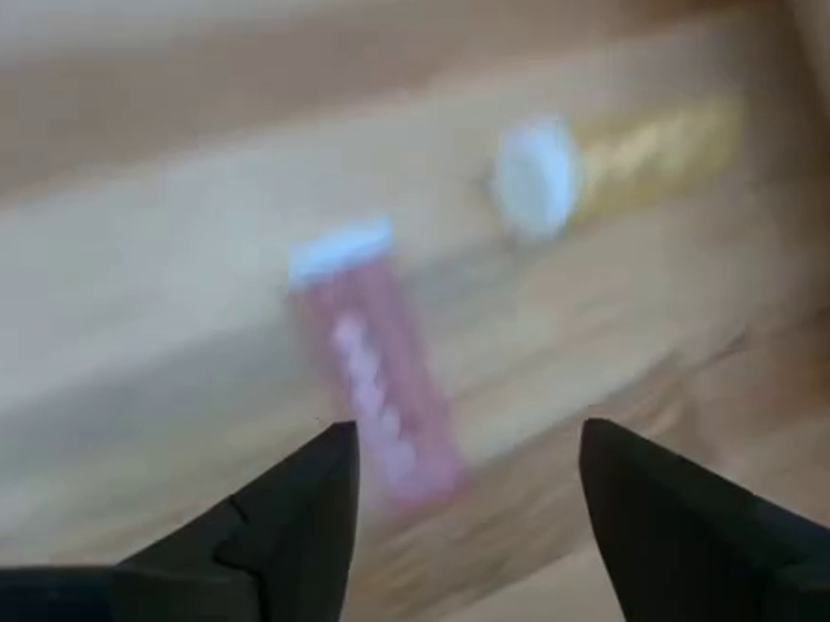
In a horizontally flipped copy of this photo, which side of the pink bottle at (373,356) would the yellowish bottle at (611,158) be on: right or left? left
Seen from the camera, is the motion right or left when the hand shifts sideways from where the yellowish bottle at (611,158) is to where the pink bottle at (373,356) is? left
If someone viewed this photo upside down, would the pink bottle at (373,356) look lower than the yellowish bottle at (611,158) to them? no
